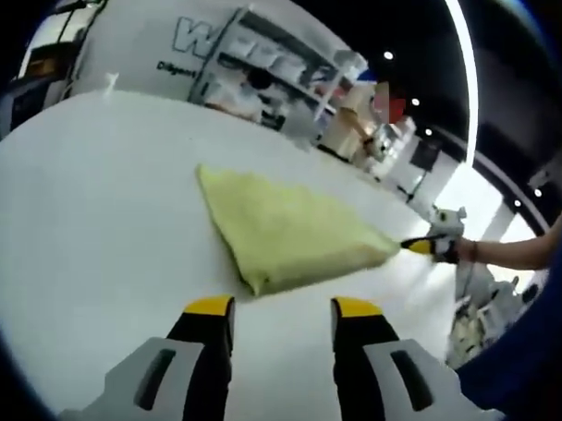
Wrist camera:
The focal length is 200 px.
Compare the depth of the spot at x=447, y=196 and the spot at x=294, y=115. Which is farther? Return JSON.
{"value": "spot at x=447, y=196"}
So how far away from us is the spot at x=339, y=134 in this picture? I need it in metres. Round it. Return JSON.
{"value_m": 1.5}
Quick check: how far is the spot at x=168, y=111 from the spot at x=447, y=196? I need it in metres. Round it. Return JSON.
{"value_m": 5.4}
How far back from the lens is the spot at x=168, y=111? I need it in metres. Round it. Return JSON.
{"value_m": 0.5}
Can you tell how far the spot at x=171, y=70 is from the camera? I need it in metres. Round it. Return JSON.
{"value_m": 1.7}
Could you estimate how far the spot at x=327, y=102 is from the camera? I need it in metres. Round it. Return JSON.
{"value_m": 2.4}
